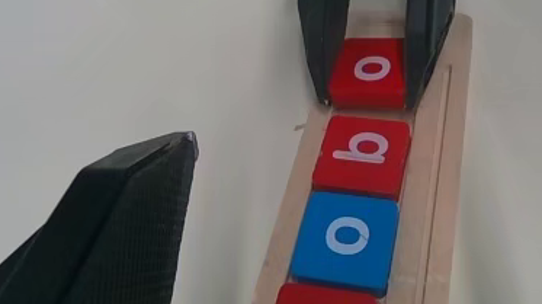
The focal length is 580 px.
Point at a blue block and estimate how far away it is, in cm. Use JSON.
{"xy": [346, 240], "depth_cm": 18.1}
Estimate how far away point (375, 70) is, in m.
0.22
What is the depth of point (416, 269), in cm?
17.7
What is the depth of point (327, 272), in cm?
17.5
